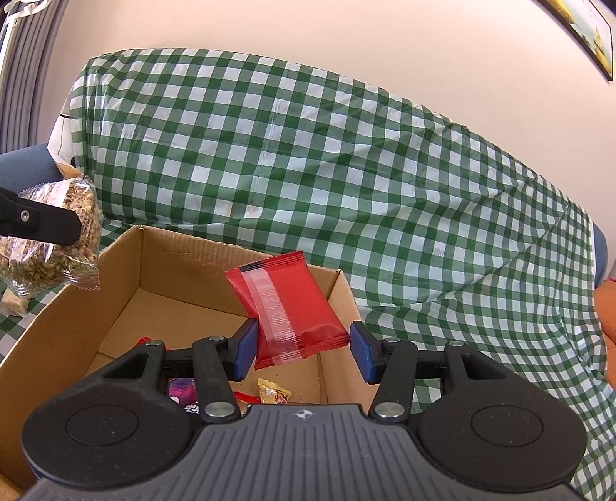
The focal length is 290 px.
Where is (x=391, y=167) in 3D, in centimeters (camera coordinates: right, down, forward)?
(18.7, -19.7, 58.2)

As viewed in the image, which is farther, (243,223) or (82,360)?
(243,223)

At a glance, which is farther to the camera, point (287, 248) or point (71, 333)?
point (287, 248)

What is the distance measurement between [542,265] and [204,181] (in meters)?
0.965

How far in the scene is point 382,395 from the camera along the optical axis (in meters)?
0.062

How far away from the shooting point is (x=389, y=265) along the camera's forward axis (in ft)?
2.023

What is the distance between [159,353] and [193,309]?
12.66 inches

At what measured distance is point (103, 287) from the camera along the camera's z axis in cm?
26.1

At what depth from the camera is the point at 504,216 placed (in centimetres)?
62.8

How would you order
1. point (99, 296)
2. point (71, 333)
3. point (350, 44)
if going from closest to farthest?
point (71, 333) → point (99, 296) → point (350, 44)

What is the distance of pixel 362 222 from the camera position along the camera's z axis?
58.0cm

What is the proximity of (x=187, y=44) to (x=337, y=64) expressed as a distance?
1.384 ft

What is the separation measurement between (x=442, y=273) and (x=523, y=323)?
32.5 cm

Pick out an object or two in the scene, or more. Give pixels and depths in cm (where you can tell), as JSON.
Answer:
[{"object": "red packet", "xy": [289, 308], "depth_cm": 15.2}, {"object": "green-and-white checked cloth", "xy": [347, 174], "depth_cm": 57.2}, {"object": "open cardboard box", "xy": [127, 266], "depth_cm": 31.8}, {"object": "yellow wrapped sweet", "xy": [273, 391], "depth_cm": 28.7}, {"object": "purple packet", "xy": [183, 387]}]

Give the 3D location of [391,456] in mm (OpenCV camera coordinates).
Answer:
(16, 36, 42)

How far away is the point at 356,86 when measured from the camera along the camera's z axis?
0.557 meters

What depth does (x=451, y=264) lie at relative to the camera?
2.045ft

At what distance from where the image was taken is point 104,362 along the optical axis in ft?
0.805
